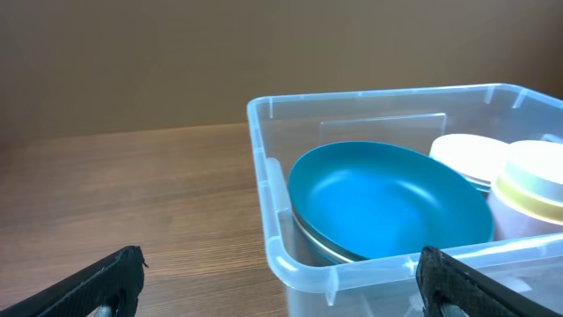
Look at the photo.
What is the fingertip distance to the blue bowl at pixel <383, 202>?
=> 288 mm
How far must I translate sideways so my jaws align with the container at pixel <401, 117>?
=> 169 mm to the right
find the forward offset of the container at pixel <401, 117> from the fingertips along the tool axis
=> 320 mm
